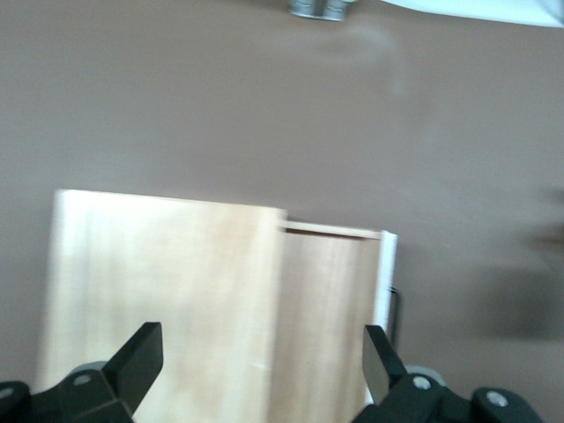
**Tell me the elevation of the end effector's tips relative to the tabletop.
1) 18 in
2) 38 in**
1

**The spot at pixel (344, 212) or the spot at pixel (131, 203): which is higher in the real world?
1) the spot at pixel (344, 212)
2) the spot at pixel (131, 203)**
2

